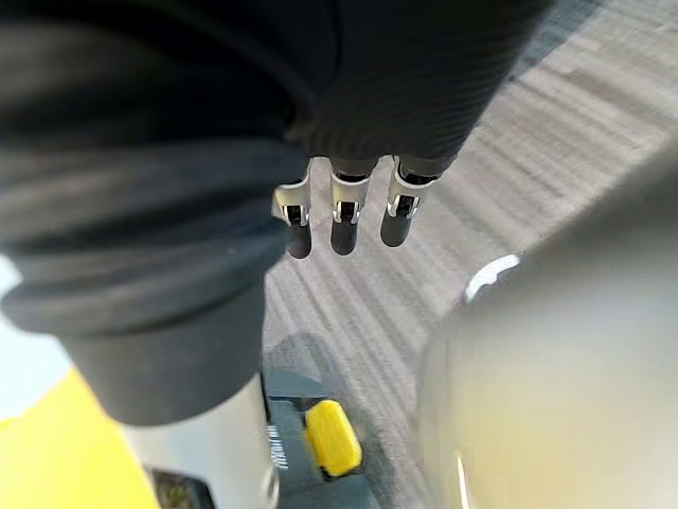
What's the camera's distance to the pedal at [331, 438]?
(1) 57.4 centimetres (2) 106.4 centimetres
1
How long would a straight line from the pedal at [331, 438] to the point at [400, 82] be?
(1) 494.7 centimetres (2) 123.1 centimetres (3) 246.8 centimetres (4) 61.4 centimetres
4
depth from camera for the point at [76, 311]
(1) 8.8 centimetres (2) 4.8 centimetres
2
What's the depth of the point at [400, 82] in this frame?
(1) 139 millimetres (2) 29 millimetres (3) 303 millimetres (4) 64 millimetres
4
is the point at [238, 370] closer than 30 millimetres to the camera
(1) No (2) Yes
1
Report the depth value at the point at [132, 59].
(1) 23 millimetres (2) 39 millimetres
2
